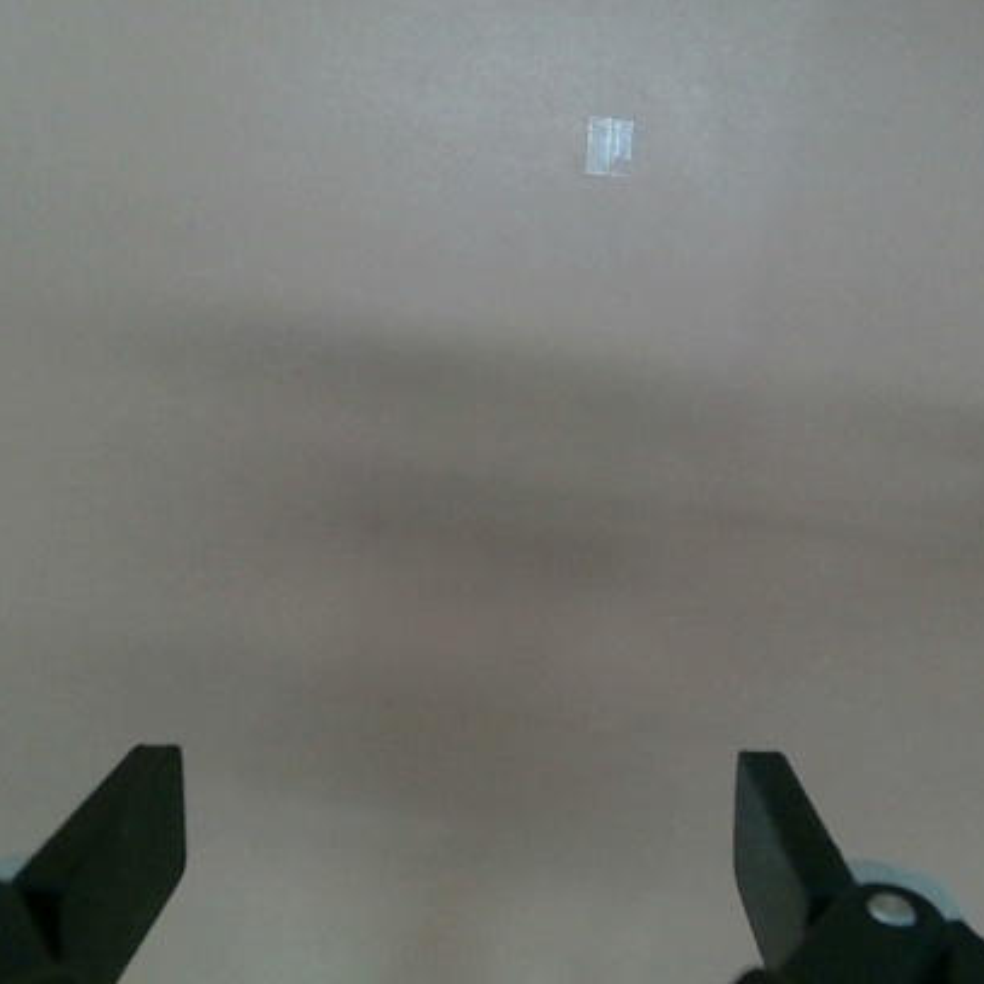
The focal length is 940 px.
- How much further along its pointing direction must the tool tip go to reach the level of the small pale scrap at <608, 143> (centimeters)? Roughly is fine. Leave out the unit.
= 37
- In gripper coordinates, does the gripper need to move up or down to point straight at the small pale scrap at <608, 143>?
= up
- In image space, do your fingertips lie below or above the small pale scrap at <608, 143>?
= below
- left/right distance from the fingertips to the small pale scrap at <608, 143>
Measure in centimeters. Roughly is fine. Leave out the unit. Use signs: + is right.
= 6
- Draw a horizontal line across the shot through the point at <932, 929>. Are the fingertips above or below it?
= above
